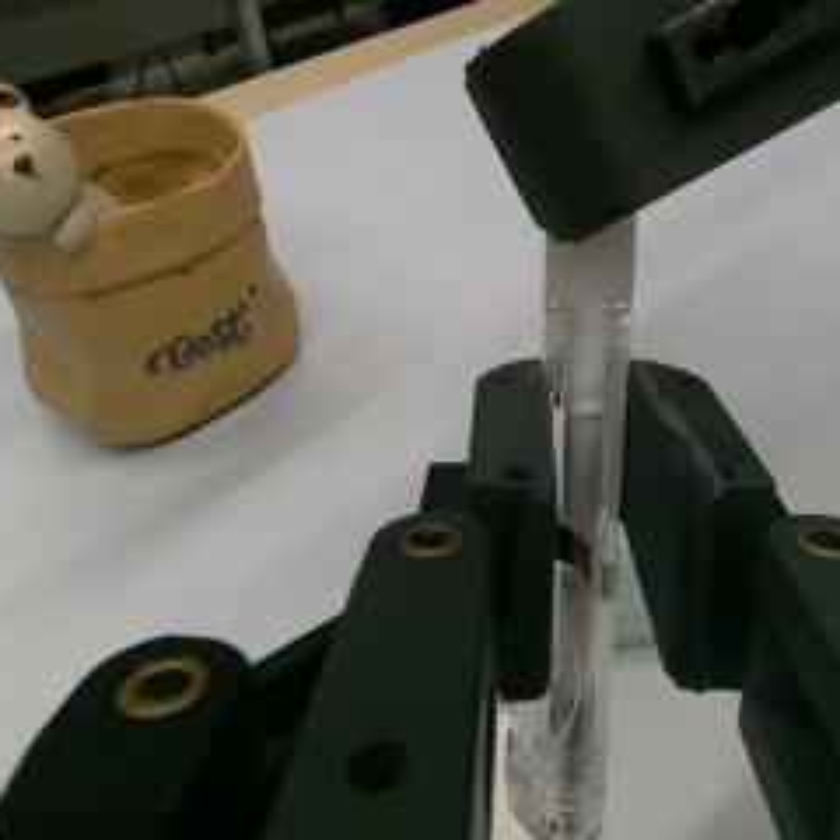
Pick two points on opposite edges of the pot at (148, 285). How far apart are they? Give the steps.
True size ≈ 9.6 cm
Edges: (45, 120), (234, 407)
Size in pixels = √((234 − 45)² + (407 − 120)²) = 344 px
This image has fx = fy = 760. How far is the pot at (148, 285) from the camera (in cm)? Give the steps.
Distance from the camera = focal length × true size ÷ size in pixels = 760 × 9.6 ÷ 344 = 21.2 cm
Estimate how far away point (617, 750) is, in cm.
17.5
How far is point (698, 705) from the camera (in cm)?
18.2
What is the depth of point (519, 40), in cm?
8.4
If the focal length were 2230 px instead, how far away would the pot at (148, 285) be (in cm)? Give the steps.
Distance from the camera = focal length × true size ÷ size in pixels = 2230 × 9.6 ÷ 344 = 62.2 cm
